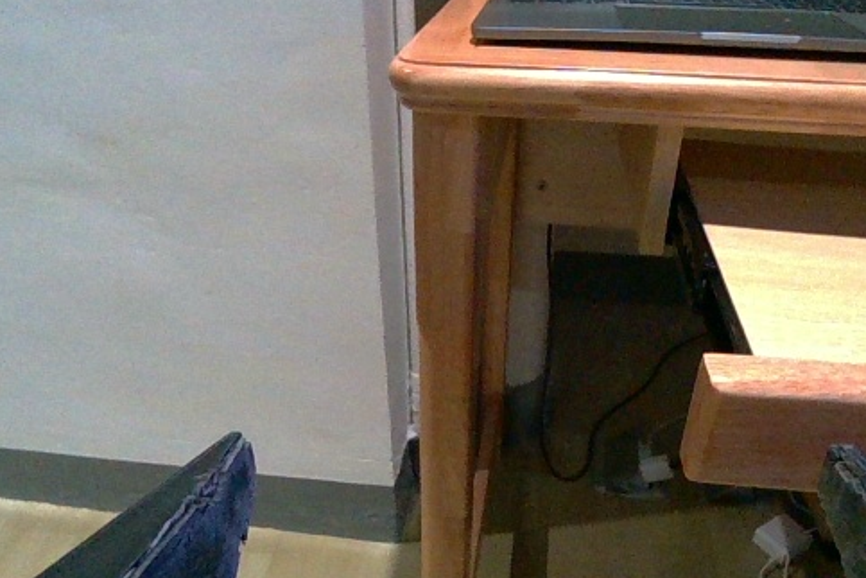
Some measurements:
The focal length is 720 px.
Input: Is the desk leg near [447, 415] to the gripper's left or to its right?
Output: Left, judging by the image.
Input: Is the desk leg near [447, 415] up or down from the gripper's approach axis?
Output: Move down.
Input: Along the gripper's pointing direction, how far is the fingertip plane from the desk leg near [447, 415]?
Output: Close to 323 mm.
